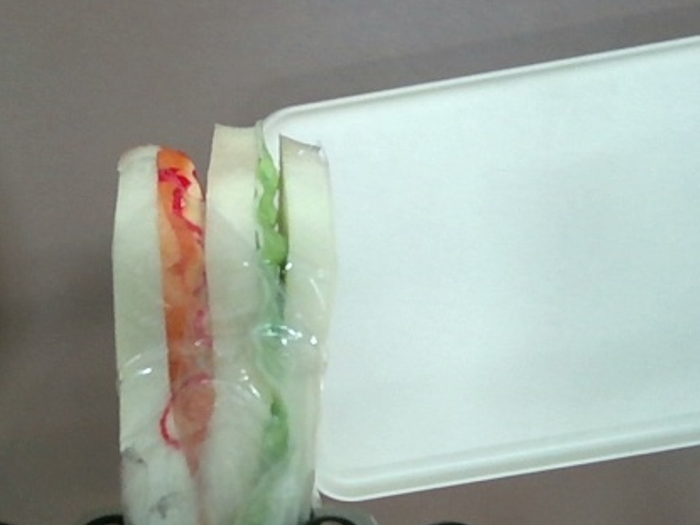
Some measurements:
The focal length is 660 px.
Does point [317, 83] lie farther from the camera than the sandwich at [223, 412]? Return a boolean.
true

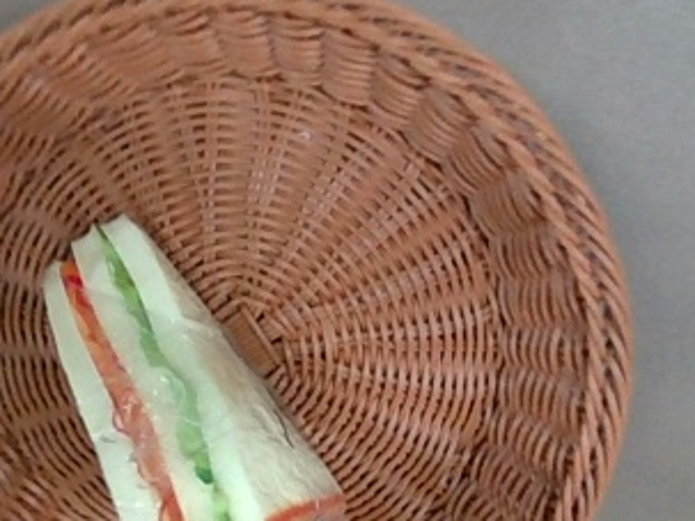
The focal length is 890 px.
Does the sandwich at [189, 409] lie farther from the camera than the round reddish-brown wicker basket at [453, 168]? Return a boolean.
false

